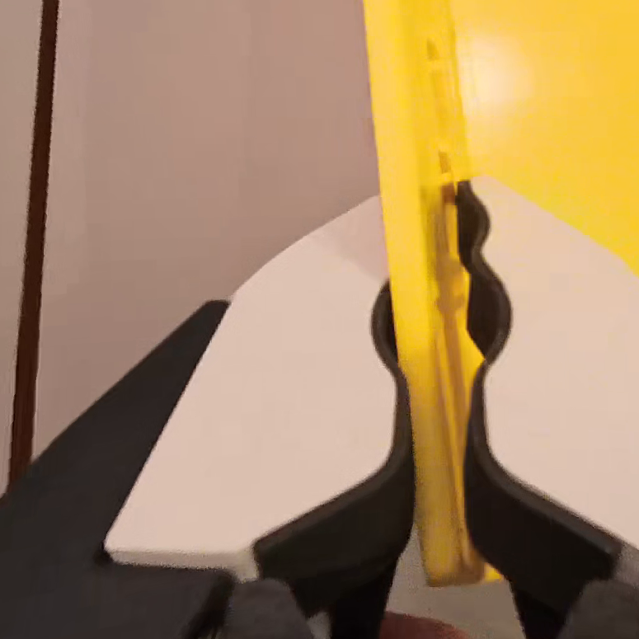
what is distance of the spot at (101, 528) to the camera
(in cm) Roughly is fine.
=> 7
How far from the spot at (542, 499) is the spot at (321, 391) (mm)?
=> 29
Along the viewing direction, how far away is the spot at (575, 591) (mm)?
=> 68
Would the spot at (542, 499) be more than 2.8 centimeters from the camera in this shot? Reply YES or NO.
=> YES
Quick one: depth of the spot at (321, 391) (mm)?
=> 83
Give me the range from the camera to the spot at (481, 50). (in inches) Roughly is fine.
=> 8
